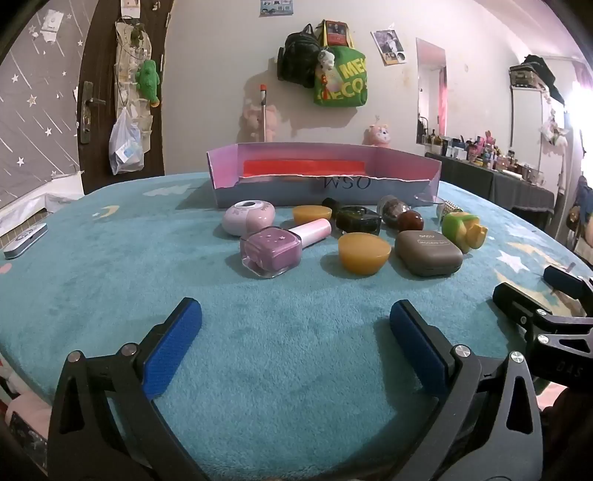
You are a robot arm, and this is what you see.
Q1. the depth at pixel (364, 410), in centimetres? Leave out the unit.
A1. 6.4

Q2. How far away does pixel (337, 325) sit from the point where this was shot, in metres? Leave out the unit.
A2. 0.106

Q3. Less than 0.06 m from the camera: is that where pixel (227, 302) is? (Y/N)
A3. N

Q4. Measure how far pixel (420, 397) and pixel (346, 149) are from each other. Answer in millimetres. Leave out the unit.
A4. 469

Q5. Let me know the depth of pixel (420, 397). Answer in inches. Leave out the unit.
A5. 2.5

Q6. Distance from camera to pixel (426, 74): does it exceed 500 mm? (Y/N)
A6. Y

